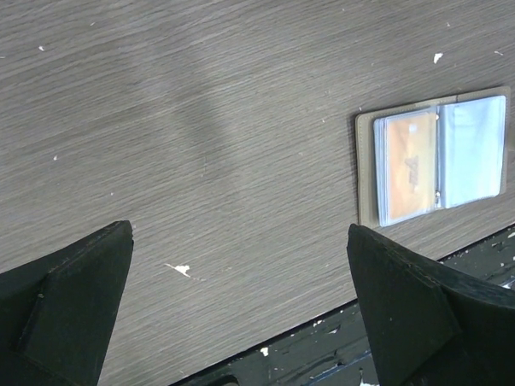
The estimated length of the gold card is 0.089 meters.
From the lens, the gold card is about 0.307 meters away.
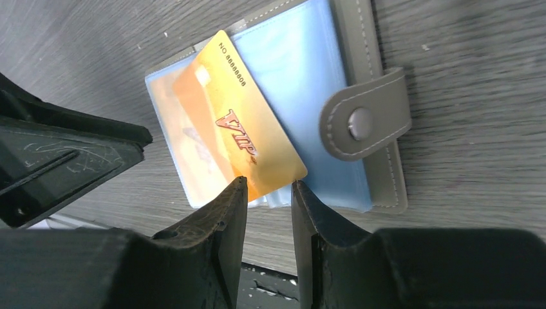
The estimated length of the orange credit card is 0.083 meters.
From the lens, the card holder is about 0.117 meters away.
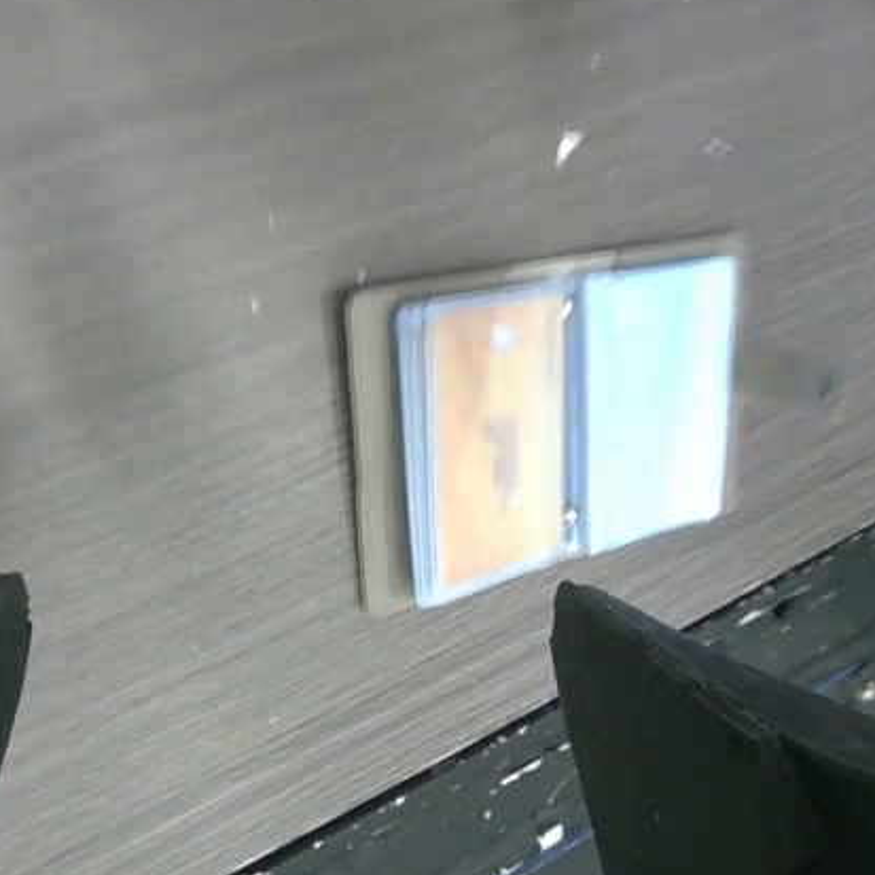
The estimated length of the pale orange card is 0.086 meters.
From the lens, the pale orange card is about 0.280 meters away.
